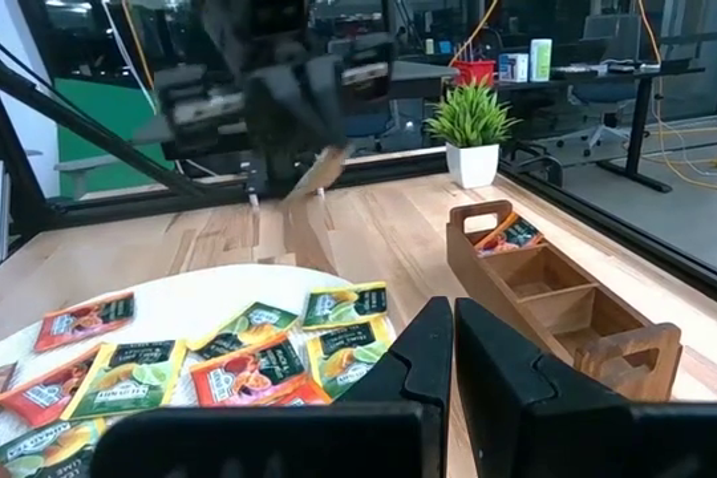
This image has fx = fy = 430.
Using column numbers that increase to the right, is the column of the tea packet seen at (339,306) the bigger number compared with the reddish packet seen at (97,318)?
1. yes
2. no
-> 1. yes
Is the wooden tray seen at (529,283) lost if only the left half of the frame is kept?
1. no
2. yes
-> 2. yes
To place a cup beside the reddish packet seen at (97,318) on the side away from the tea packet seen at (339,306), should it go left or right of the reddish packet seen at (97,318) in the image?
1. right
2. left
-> 2. left
